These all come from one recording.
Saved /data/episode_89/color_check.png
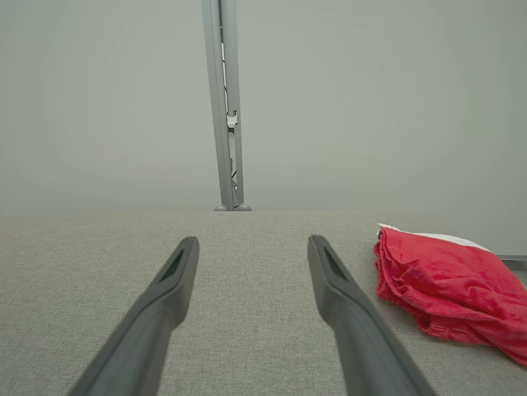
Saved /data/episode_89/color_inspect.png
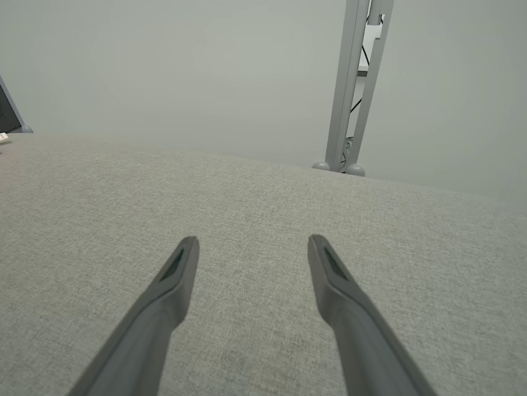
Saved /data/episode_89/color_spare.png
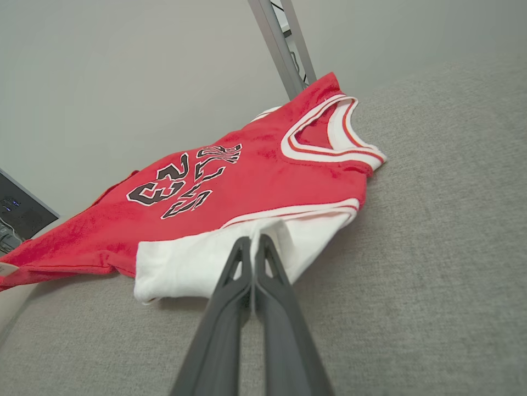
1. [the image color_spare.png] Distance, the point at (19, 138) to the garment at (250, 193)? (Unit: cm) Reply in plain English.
Close to 93.9 cm.
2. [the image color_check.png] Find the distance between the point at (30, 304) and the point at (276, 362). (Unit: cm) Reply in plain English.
Around 27.2 cm.
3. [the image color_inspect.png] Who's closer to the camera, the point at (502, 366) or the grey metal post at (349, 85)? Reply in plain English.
the point at (502, 366)
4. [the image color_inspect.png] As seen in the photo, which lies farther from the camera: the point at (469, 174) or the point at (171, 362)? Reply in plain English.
I think the point at (469, 174).
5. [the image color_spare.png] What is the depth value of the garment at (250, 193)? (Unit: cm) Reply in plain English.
Roughly 23.2 cm.
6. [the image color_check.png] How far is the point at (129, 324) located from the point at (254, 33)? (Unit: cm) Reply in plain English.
Approximately 69.9 cm.
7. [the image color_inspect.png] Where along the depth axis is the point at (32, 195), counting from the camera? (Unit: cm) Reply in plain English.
Depth: 25.3 cm.
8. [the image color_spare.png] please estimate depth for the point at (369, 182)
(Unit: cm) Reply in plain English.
Looks like 19.2 cm.
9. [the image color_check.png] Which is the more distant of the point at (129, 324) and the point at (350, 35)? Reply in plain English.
The point at (350, 35) is further.
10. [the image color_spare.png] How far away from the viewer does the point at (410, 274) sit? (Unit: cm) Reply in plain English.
That's 13.1 cm.
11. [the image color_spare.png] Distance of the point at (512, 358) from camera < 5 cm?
no
